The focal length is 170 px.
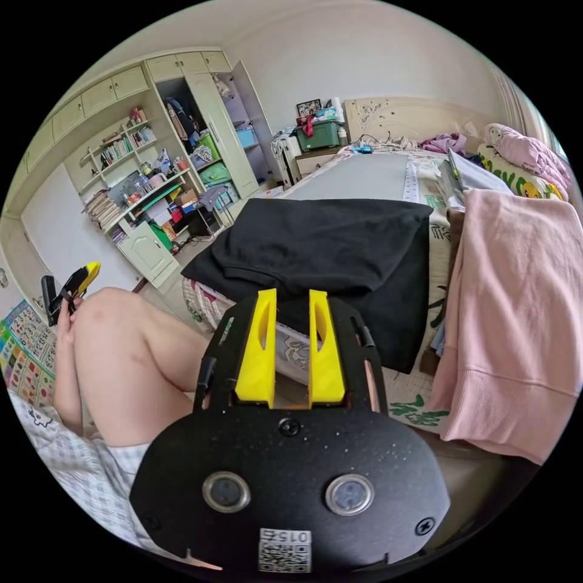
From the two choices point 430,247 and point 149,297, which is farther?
point 149,297

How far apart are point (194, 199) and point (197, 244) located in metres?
0.57

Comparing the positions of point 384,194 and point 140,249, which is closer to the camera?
point 384,194

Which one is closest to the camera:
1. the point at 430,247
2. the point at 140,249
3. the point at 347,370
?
the point at 347,370

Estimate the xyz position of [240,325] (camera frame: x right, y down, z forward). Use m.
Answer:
(-0.027, 0.015, 0.088)

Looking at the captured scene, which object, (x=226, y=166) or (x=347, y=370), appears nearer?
(x=347, y=370)

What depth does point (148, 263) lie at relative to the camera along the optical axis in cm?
140.7

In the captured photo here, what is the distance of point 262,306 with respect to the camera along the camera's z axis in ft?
0.33

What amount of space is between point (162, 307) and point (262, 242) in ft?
4.88

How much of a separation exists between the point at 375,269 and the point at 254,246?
0.811ft

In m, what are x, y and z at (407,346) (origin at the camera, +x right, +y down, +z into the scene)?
(0.144, 0.062, 0.178)

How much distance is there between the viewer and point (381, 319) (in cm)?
20.0

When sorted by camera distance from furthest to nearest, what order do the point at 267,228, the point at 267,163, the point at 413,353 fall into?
the point at 267,163, the point at 267,228, the point at 413,353

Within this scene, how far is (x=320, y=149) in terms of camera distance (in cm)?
152.8

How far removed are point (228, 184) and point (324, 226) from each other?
2.30m

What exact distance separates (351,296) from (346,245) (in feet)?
0.35

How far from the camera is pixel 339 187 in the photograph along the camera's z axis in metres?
0.54

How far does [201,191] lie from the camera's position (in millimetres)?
1643

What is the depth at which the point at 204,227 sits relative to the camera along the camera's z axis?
5.793ft

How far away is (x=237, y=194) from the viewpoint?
209.3cm

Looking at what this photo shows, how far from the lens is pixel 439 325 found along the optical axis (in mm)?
170

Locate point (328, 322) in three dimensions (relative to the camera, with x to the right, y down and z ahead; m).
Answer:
(0.020, 0.014, 0.090)

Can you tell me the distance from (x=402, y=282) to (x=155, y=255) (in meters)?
2.07
